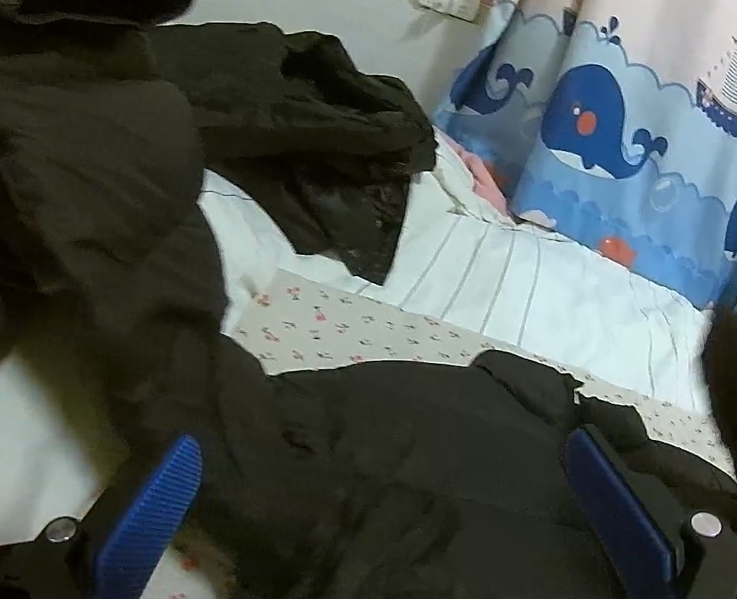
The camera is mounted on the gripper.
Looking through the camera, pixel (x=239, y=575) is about 19.0 cm away.
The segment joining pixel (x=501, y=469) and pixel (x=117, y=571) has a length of 29.2 cm.
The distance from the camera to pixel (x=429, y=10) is 93.5 cm.
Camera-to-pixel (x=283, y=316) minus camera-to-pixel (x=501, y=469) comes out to 14.7 cm.
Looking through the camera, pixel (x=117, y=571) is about 6.3 cm away.
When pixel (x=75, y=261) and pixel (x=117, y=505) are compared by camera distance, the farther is pixel (x=75, y=261).
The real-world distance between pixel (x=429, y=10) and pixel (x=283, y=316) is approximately 91.3 cm.
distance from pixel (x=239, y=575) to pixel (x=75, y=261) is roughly 17.0 cm
